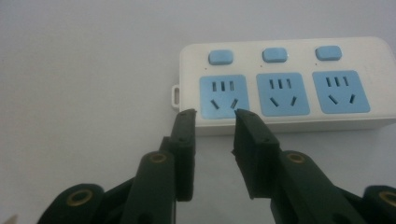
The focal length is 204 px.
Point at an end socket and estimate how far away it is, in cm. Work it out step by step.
Position in the image: (223, 94)
Edge pixels: (200, 97), (247, 97)
Span in the image = 247 - 200 = 47 px
True span ≈ 3.4 cm
Distance from the camera = focal length * true span / span in the image = 204 * 3.4 / 47 = 14.8 cm
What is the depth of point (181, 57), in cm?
16.1
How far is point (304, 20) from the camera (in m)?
0.207
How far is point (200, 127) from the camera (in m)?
0.141
